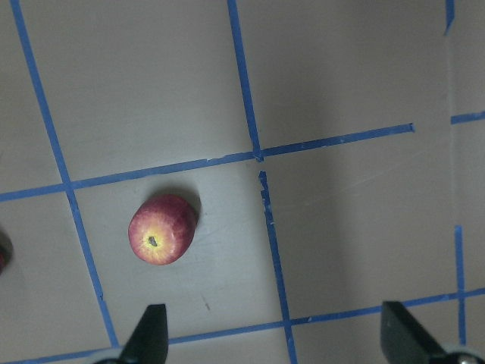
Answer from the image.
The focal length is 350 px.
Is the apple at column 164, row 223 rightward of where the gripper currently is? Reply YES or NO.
NO
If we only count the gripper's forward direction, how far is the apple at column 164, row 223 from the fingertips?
About 0.223 metres along the axis.
